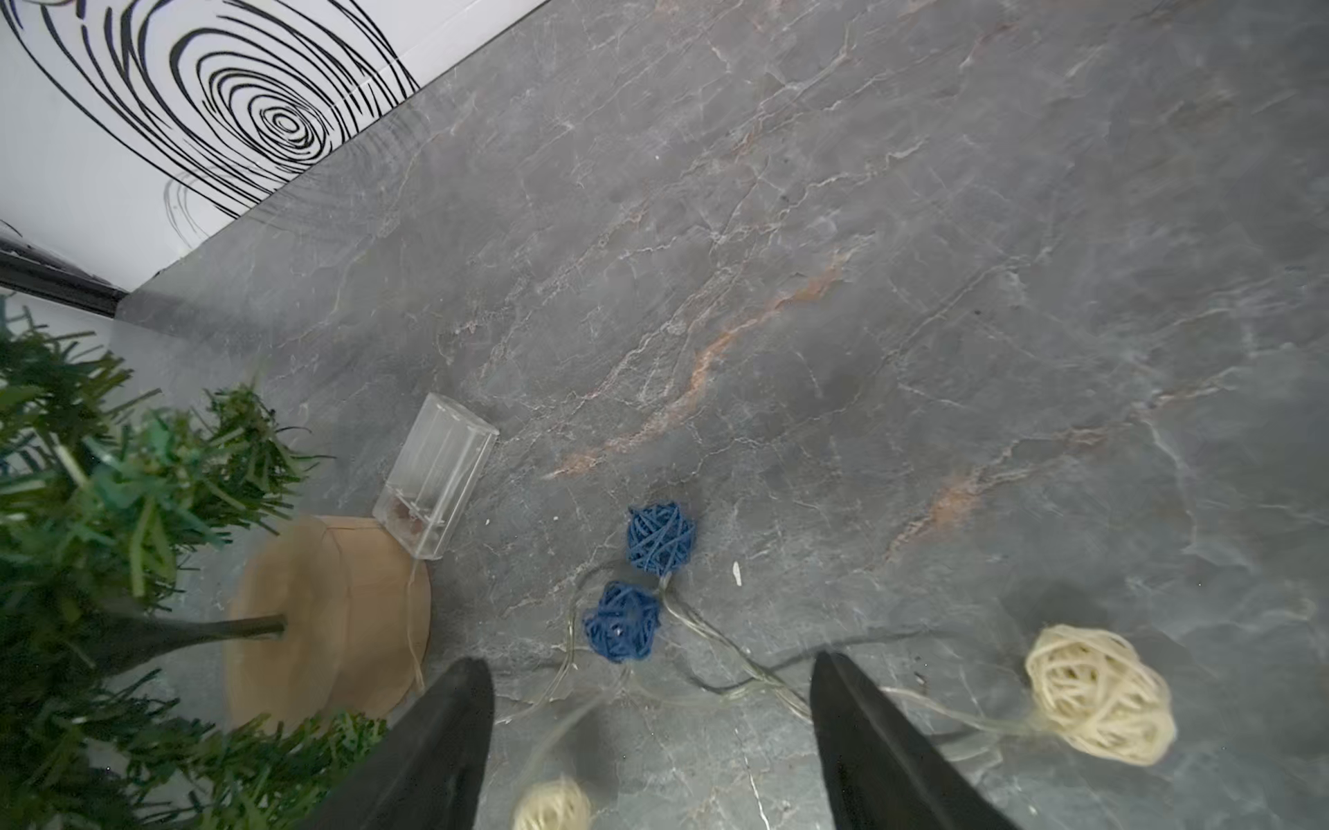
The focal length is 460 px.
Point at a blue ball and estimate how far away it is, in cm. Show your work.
Pixel: (657, 528)
Edges: (627, 539), (693, 539)
Size in the image = 693 - 627 = 66 px
Real size ~ 2.8 cm
Depth = focal length * real size / size in the image = 460 * 2.8 / 66 = 19.5 cm
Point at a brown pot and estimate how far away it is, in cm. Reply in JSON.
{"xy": [329, 575], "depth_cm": 23.6}
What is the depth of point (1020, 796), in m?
0.146
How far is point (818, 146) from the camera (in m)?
0.222
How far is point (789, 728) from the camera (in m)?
0.176
